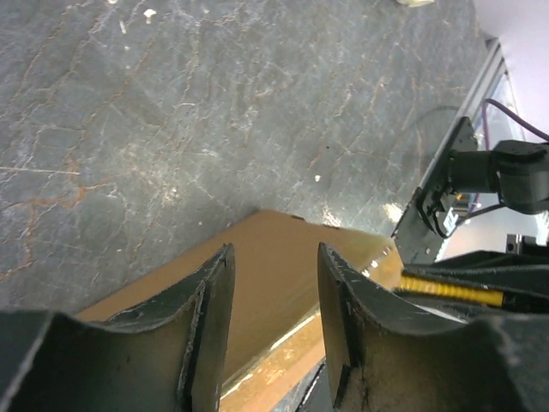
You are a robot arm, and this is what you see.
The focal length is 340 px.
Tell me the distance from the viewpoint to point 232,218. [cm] The depth is 28.8 cm.
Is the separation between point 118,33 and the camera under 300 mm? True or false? true
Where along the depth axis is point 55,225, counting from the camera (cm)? Depth: 20.8 cm.
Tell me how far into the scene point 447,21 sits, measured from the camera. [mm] Looks like 500 mm.
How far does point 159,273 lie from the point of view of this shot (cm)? It's about 24.3 cm away.
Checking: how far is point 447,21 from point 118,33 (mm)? Just about 482 mm.
